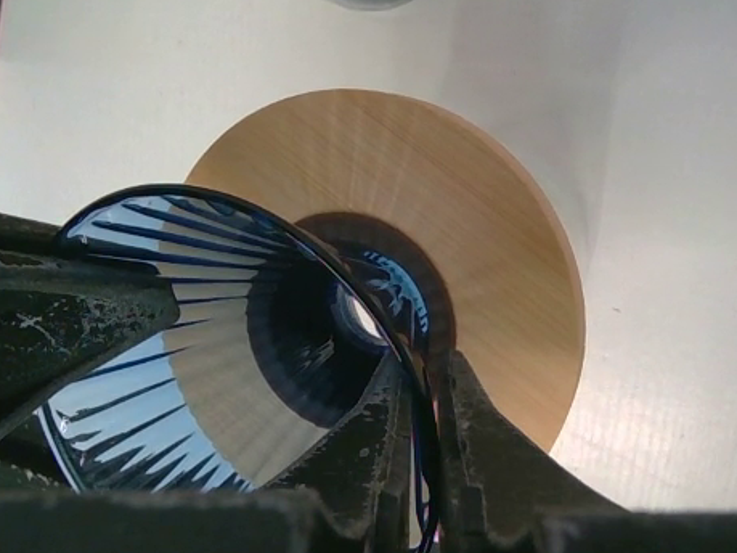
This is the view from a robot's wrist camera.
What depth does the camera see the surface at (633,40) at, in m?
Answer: ~0.268 m
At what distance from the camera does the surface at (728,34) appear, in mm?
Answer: ~254 mm
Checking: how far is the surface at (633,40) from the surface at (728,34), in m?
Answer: ~0.035 m
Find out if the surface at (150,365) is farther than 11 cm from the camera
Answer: yes
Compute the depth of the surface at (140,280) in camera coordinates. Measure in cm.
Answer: ~15.1 cm
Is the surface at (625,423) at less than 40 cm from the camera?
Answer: yes
